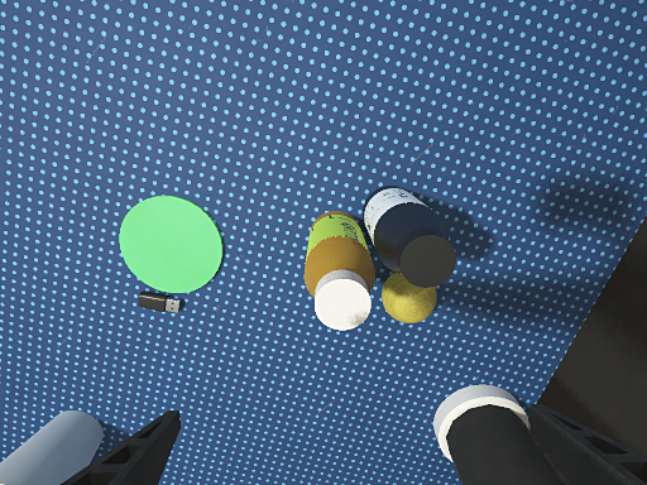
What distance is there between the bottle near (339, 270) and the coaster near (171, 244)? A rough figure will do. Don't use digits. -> one hundred eighty-three millimetres
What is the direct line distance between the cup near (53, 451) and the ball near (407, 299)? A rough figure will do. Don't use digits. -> three hundred thirty-nine millimetres
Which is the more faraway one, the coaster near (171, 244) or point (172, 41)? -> the coaster near (171, 244)
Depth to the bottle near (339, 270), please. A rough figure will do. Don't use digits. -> one hundred ninety-eight millimetres
